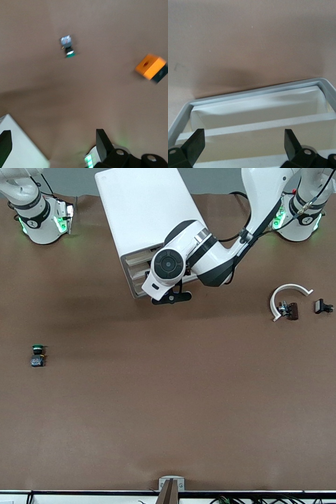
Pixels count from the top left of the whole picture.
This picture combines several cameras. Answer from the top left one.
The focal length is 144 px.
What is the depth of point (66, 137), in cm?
71.4
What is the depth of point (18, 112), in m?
0.680
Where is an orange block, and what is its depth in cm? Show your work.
Position in the image: (149, 67)
Opposite edges: (143, 59), (162, 77)
Apparent size = √((162 - 143)² + (77 - 59)²) = 26 px
Real size ≈ 9.7 cm
Distance = focal length · real size / apparent size = 144 · 9.7 / 26 = 53.7 cm
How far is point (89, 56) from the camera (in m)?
0.568
